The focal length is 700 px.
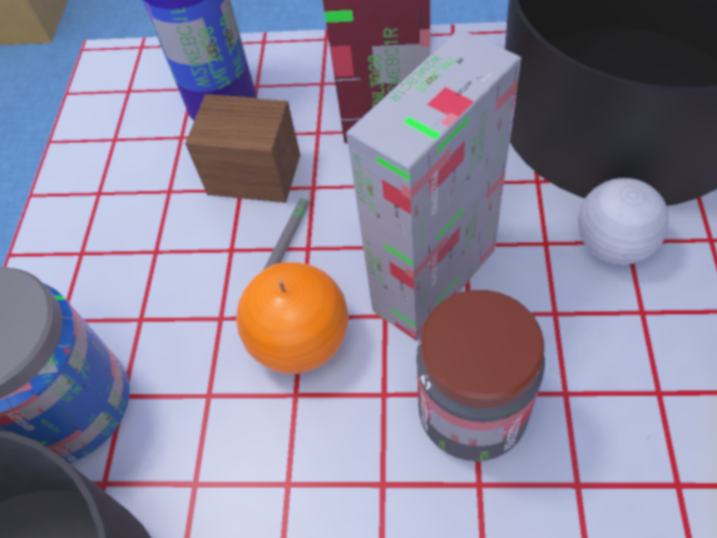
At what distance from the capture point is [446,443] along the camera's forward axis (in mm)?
400

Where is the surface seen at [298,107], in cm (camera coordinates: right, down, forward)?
(-4.9, -13.4, 58.8)

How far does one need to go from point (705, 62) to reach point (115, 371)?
50.8 cm

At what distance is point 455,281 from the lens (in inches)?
18.09

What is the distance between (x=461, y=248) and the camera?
17.10 inches

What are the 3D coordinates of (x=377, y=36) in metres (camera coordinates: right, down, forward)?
(0.013, -0.155, 0.472)

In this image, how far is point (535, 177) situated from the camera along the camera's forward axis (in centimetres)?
52.7

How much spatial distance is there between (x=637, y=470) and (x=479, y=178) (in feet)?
0.631

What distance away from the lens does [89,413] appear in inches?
16.16

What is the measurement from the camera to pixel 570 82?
17.23 inches

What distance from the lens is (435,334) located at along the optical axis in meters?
0.357

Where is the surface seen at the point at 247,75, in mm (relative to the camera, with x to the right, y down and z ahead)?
(-89, -155, 568)

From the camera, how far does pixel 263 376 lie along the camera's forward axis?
45.8cm

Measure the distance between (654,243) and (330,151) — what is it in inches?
9.91

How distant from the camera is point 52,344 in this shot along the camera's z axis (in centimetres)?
36.8
